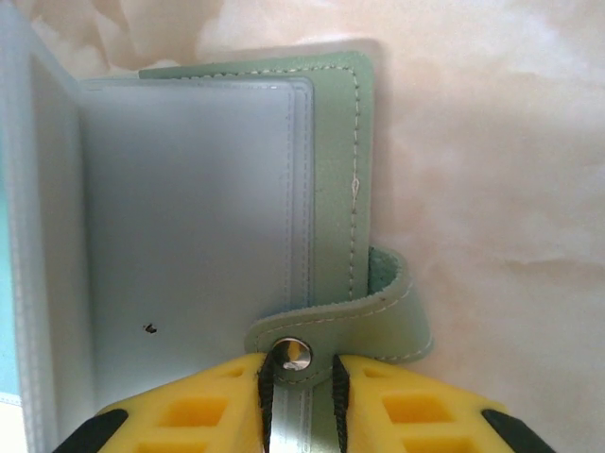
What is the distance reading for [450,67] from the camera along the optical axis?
78mm

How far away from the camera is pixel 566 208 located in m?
0.076

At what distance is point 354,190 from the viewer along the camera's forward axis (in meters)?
0.081

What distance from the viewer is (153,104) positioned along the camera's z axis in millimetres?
88

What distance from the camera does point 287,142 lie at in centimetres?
8.2

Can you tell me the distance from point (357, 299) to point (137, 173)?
6.1cm

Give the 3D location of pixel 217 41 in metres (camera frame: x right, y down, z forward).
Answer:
(-0.021, -0.047, 0.092)

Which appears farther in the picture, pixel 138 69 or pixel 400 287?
pixel 138 69

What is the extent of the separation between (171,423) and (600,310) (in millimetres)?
89

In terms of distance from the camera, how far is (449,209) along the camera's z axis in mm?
82

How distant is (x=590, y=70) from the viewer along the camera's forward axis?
2.82 inches

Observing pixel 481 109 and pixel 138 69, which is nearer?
pixel 481 109

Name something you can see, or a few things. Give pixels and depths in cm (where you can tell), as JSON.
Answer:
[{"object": "empty clear pocket", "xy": [189, 218]}, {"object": "green cover", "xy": [333, 142], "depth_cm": 8.1}]

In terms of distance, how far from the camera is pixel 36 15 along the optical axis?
0.347 feet

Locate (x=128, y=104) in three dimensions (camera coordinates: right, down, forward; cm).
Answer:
(-4.3, -3.1, 9.0)

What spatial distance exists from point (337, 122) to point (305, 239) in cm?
2.7

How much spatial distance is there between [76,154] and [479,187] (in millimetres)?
98
